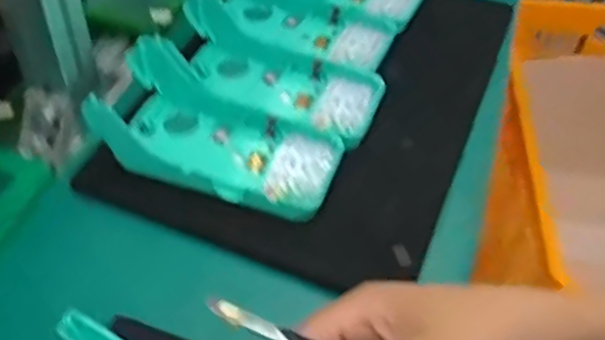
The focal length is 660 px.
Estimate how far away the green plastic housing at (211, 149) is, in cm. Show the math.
Edges: (82, 112), (331, 183)
Physical size ≈ 18.5 cm
Size in the image = √((331 - 82)² + (183 - 112)²) = 259 px
Depth = focal length · physical size / size in the image = 660 · 18.5 / 259 = 47.1 cm
